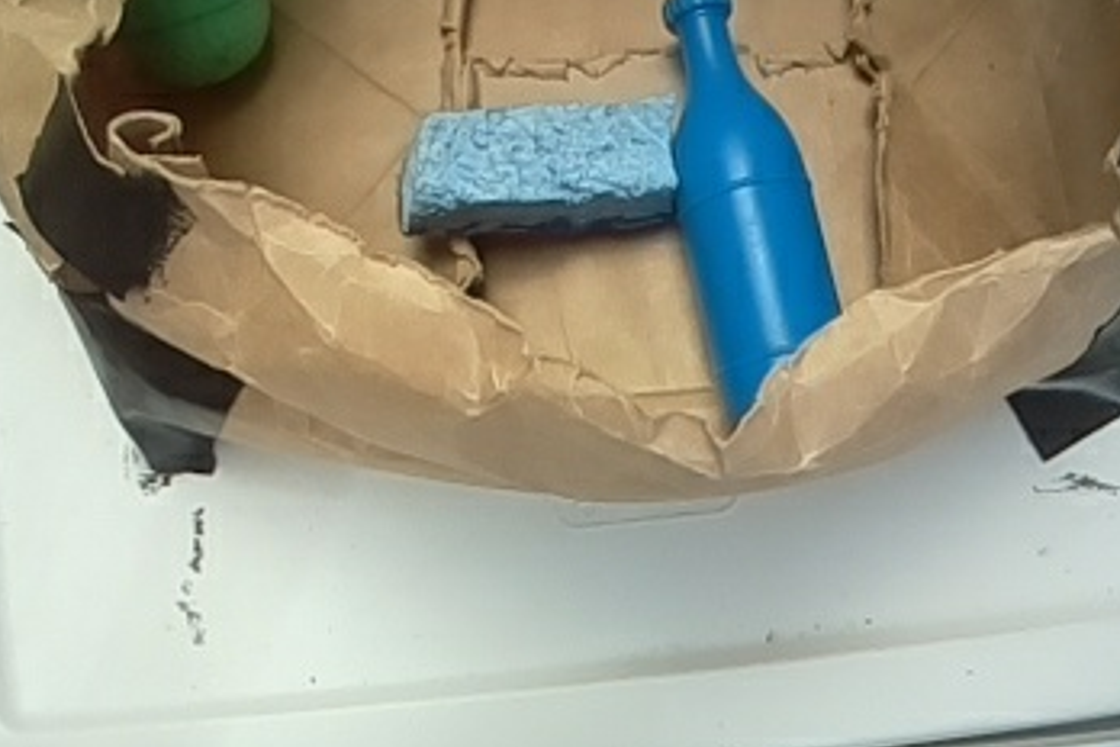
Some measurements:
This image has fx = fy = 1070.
Query: Find the depth of the green ball. Report lengths in cm.
Result: 26.3 centimeters
Query: What's your best estimate of how long the light blue sponge is in cm?
Result: 6.6 centimeters
Query: Give me the direct distance from the green ball at (197, 4) to the blue bottle at (745, 220). Report lengths in cm.
Result: 14.8 centimeters
Query: how far away is the white table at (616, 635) from the brown paper enclosure at (358, 362)
Report lengths in cm.
Result: 13.5 centimeters
Query: I'm about to grab the light blue sponge. How wide is it in cm?
Result: 3.0 centimeters
Query: Is the light blue sponge or is the brown paper enclosure the farther one from the camera?
Result: the light blue sponge
